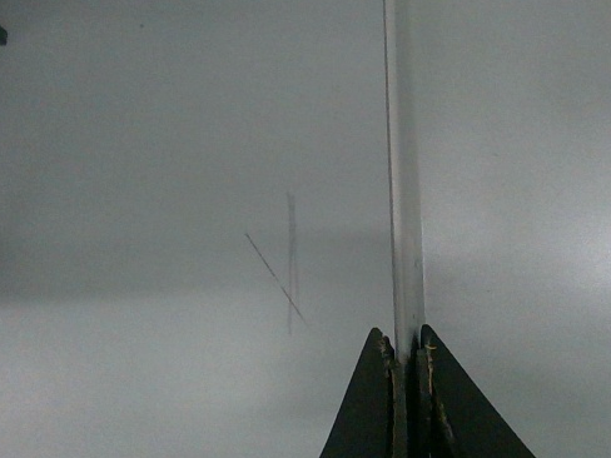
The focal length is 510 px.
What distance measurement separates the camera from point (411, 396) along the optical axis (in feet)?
0.282

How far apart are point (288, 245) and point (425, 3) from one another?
87.0 centimetres

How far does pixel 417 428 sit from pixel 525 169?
65mm

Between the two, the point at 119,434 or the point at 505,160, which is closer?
the point at 505,160

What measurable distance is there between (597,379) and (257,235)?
0.901 meters

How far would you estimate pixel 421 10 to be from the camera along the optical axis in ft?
0.406

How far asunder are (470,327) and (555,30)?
0.081 metres

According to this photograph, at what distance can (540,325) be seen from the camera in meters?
0.106

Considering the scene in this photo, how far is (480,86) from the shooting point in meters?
0.120

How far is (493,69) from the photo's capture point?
12.2 cm

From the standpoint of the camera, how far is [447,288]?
107mm

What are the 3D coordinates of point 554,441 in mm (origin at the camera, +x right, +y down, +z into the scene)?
(53, 46, 103)

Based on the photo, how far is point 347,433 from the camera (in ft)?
0.233

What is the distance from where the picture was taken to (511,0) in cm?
12.6

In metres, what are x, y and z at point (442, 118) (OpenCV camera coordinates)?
(0.033, -0.027, 0.119)

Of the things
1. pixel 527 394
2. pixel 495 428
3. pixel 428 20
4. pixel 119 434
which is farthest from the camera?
pixel 119 434

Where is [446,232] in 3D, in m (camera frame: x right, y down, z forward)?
(0.031, 0.001, 0.111)

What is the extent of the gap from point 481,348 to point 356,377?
0.128 feet

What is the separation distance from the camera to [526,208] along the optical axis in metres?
0.112

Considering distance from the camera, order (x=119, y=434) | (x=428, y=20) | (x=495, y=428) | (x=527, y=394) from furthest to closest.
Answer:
(x=119, y=434) > (x=428, y=20) > (x=527, y=394) > (x=495, y=428)

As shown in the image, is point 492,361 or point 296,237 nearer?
point 492,361

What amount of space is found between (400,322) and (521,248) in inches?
1.52

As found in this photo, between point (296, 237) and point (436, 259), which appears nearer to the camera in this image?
point (436, 259)
